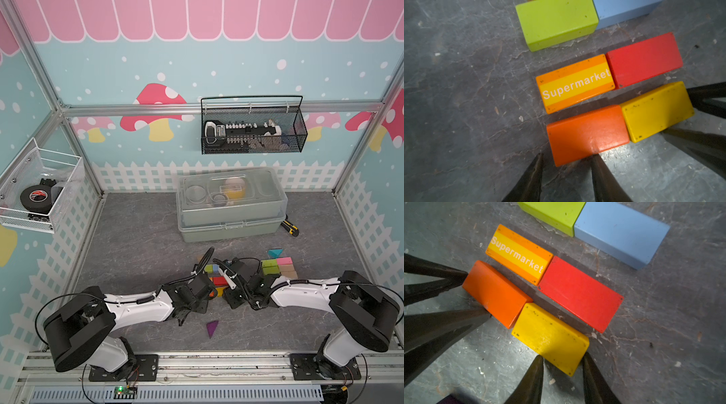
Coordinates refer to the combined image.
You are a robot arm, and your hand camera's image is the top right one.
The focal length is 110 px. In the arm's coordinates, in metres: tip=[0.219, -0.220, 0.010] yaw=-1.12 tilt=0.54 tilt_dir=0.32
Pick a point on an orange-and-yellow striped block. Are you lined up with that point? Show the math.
Orange-and-yellow striped block: at (575, 83)
Going straight down, the gripper lands at: (566, 161)
Gap right in the picture ≈ 0.006 m
Gap up in the picture ≈ 0.059 m
Picture right, in the arm's axes = (cos(yaw), sin(yaw)) = (cos(-1.12), sin(-1.12)) = (0.436, -0.900)
Picture up, in the arm's axes = (-sin(yaw), cos(yaw)) = (0.900, 0.436)
Move = gap right × picture right + gap up × picture up = 0.006 × (0.436, -0.900) + 0.059 × (0.900, 0.436) = (0.056, 0.020) m
Target = tip + move = (0.219, -0.220) + (0.056, 0.020) = (0.275, -0.200) m
Distance to move = √(0.056² + 0.020²) = 0.059 m
Lined up (within 0.02 m)? 0.059 ≥ 0.02, so no
